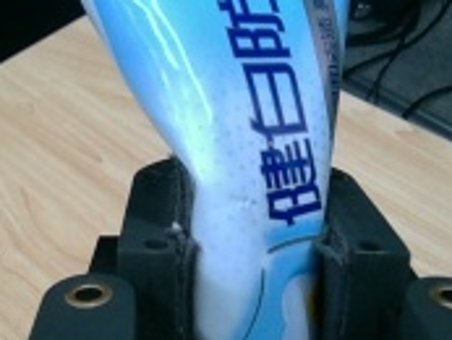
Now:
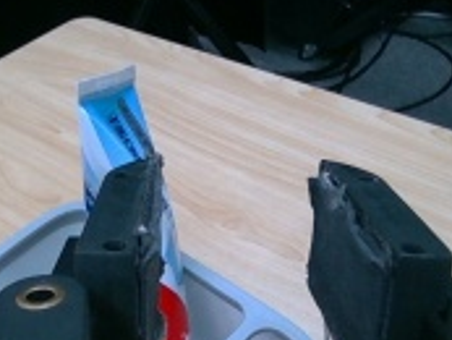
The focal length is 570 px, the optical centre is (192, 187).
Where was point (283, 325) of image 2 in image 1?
out of view
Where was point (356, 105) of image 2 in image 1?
out of view
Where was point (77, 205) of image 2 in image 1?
out of view
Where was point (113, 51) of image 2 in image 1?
hidden
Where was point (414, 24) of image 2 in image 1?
out of view
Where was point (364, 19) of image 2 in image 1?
out of view
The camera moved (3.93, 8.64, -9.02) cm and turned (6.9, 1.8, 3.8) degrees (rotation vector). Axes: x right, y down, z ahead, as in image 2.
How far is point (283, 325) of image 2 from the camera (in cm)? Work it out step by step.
Match in image 1: out of view, so can't triangulate
Estimated depth ≈ 20.5 cm
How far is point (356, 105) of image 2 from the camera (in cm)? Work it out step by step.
Match in image 1: out of view, so can't triangulate
Estimated depth ≈ 49.1 cm
